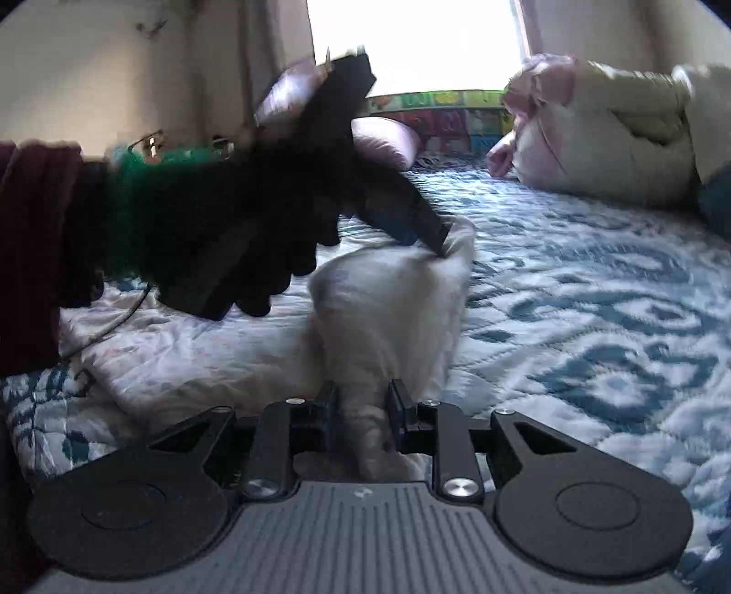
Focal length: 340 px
Looking through the camera, the point at [516, 388] is about 17.0cm away.
Of the pair the point at [437, 142] and the point at [194, 249], the one farther out is the point at [437, 142].
Ranking the point at [219, 109] and the point at [628, 206] by depth, the farther comes out as the point at [219, 109].
For the point at [418, 387] versus the point at [456, 458], closer to the camera is the point at [456, 458].
